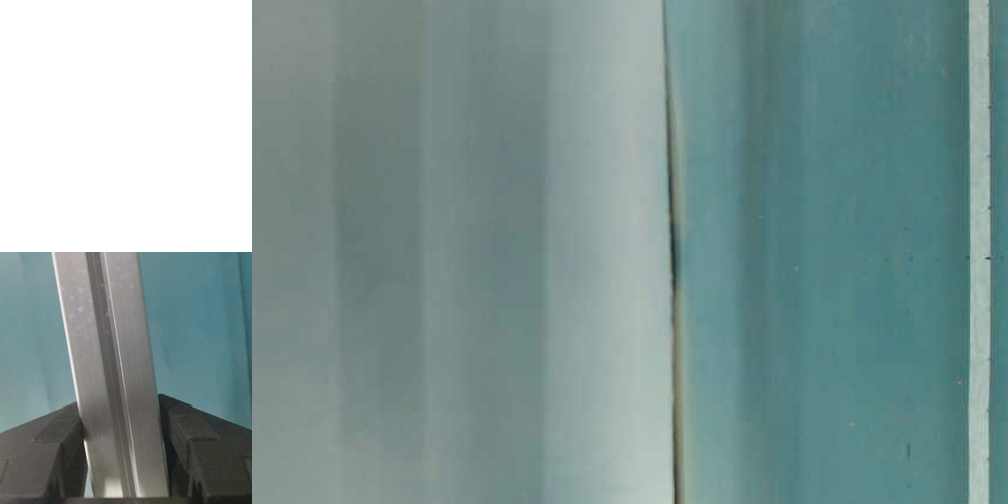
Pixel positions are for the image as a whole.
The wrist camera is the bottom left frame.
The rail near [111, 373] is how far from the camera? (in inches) Around 4.5 inches.
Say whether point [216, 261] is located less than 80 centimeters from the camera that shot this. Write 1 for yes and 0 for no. 1
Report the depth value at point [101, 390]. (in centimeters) Around 11.3 centimeters.
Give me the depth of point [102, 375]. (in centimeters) Around 11.2 centimeters.
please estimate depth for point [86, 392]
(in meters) Around 0.113 meters.
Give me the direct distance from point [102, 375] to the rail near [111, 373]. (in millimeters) Around 3 millimeters.
